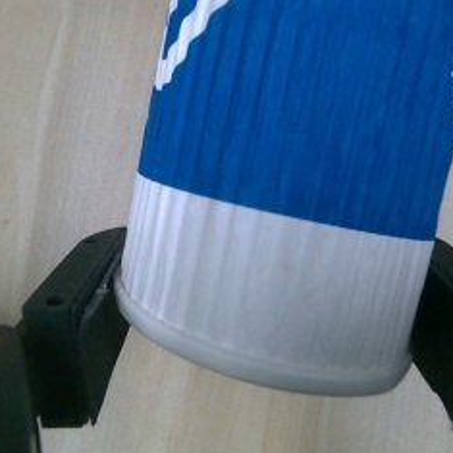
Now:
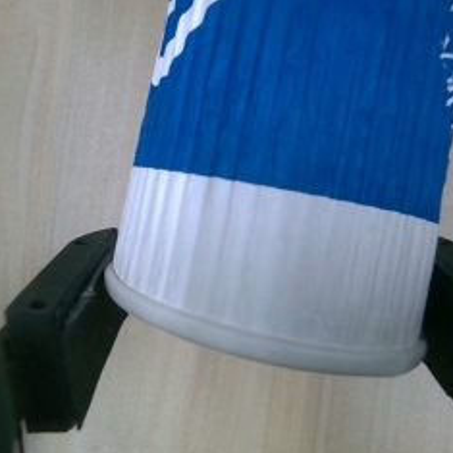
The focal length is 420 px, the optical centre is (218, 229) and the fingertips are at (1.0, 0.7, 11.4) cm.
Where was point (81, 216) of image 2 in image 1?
[94, 189]
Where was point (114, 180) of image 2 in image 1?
[129, 155]
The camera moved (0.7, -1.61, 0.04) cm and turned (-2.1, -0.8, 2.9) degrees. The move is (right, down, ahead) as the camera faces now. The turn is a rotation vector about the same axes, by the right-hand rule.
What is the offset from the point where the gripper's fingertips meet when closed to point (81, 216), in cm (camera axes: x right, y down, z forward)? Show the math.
Same point in image 1: (94, 189)
Lens distortion: small
Without the rotation = (94, 189) rotated by (2.1, 0.8, -2.9) degrees = (98, 180)
Parallax in y = 180 - 216 = -36 px
Pixels from centre = 180 - 229 = -49 px
Depth = (focal length * move down - pixels from centre * move ahead) / parallax = (420 * (-1.61) - (-49) * 0.04) / (-36) = (-676.2 - (-1.96)) / (-36) = -674.24 / (-36) = 18.7 cm
Right of the camera = (x - centre x) * depth / focal length = (81 - 218) * 18.7 / 420 = -6.1 cm
Down from the camera = (y - centre y) * depth / focal length = (216 - 229) * 18.7 / 420 = -0.6 cm
From the fingertips = (right, down, depth) - fingertips = (-6.1, -0.6, 18.7) - (1.0, 0.7, 11.4) = (-7.1, -1.3, 7.3) cm
Between the fingers? no
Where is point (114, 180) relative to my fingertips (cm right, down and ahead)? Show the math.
Same point in image 1: (129, 155)
Lens distortion: small
Without the rotation = (129, 155) rotated by (2.1, 0.8, -2.9) degrees = (130, 144)
Parallax in y = 144 - 180 = -36 px
Pixels from centre = 144 - 229 = -85 px
Depth = (focal length * move down - pixels from centre * move ahead) / parallax = (420 * (-1.61) - (-85) * 0.04) / (-36) = (-676.2 - (-3.4)) / (-36) = -672.8 / (-36) = 18.7 cm
Right of the camera = (x - centre x) * depth / focal length = (114 - 218) * 18.7 / 420 = -4.6 cm
Down from the camera = (y - centre y) * depth / focal length = (180 - 229) * 18.7 / 420 = -2.2 cm
From the fingertips = (right, down, depth) - fingertips = (-4.6, -2.2, 18.7) - (1.0, 0.7, 11.4) = (-5.6, -2.9, 7.3) cm
Between the fingers? no
